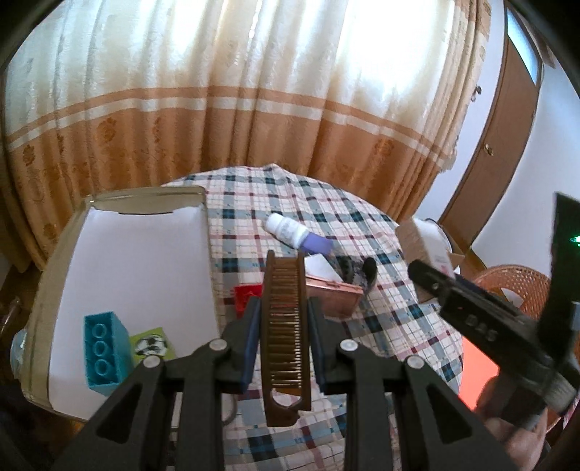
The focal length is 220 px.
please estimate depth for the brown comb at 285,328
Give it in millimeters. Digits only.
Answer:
105
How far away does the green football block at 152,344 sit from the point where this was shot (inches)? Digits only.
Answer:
5.4
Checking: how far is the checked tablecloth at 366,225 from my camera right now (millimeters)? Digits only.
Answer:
407
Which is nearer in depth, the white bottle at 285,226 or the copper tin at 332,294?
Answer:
copper tin
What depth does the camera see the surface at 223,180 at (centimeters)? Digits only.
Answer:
40.6
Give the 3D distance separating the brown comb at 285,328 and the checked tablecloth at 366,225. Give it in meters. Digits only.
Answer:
0.351
